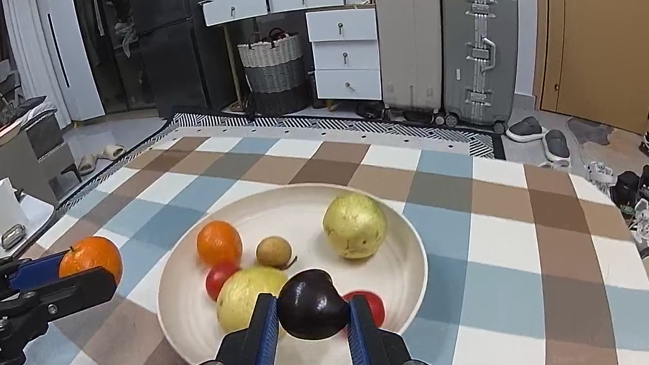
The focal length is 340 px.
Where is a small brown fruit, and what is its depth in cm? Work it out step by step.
Location: (274, 252)
Endpoints: (257, 248), (292, 255)
Span in pixels = √((292 - 257)² + (255 - 248)²) = 36 px
True span ≈ 2.8 cm
Distance = focal length · true span / span in pixels = 340 · 2.8 / 36 = 26.4 cm
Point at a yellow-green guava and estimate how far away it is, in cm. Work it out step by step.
Location: (355, 226)
Endpoints: (337, 253), (372, 198)
Span in pixels = √((372 - 337)² + (253 - 198)²) = 65 px
True span ≈ 4.9 cm
Distance = focal length · true span / span in pixels = 340 · 4.9 / 65 = 25.6 cm
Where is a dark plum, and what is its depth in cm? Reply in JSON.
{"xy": [313, 304], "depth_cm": 11.8}
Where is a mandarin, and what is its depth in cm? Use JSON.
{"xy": [91, 259], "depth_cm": 16.1}
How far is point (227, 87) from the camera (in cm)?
205.5
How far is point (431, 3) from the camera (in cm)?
121.0
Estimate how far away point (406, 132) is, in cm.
155.8
